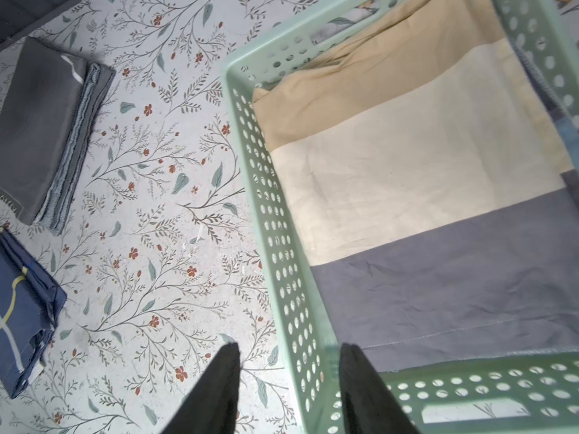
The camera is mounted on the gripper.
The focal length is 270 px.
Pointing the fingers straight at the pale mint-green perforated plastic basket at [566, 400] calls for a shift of 18.8 cm right and 10.5 cm down.
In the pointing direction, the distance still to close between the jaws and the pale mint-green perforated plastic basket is 4.8 cm.
